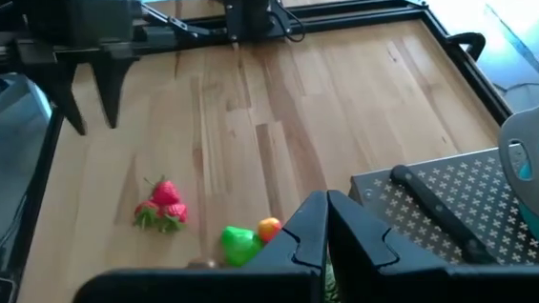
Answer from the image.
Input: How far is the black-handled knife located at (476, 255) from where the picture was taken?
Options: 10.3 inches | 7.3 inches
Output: 10.3 inches
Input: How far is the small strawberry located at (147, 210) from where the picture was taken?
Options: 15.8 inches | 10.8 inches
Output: 15.8 inches
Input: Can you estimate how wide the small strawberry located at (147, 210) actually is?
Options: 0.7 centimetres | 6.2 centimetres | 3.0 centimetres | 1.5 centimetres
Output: 3.0 centimetres
